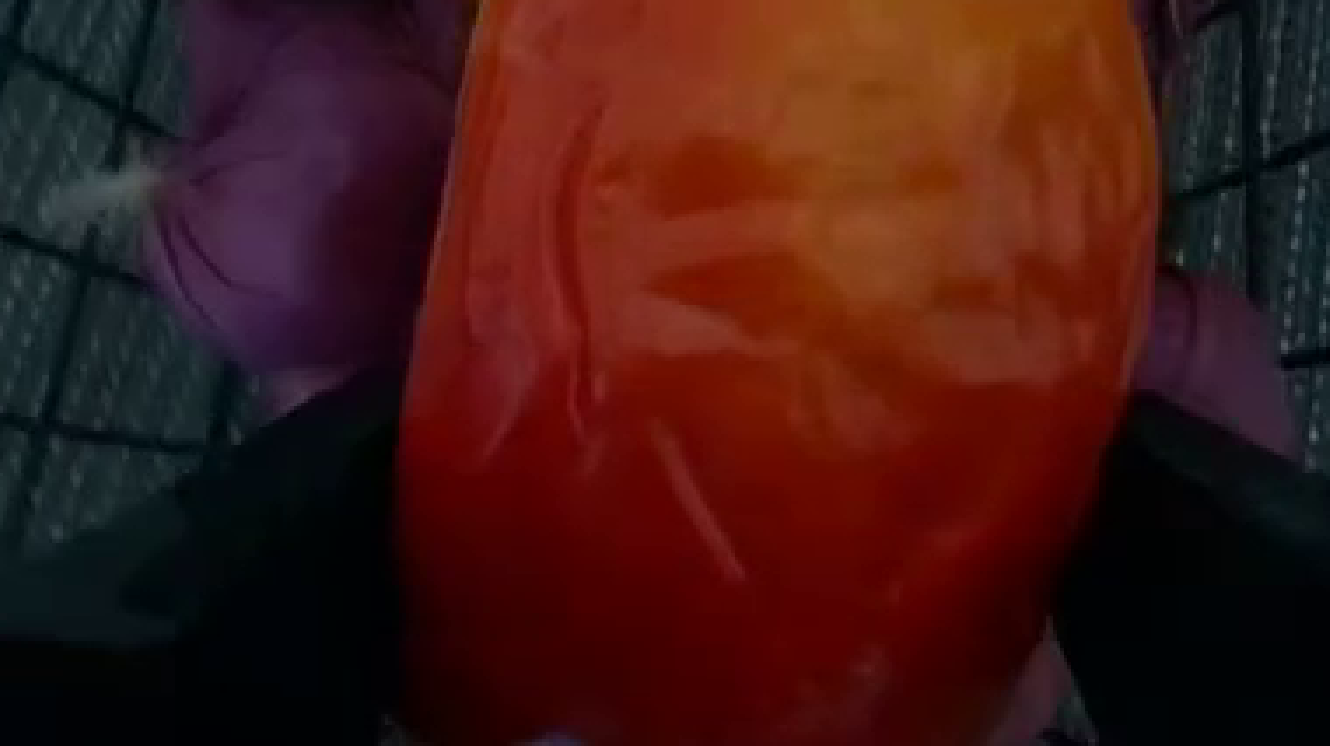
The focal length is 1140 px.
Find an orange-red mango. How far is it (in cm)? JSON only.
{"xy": [799, 173], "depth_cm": 7.1}
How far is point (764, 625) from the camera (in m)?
0.073
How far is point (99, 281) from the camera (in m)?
0.227
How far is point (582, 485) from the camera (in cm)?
7.4
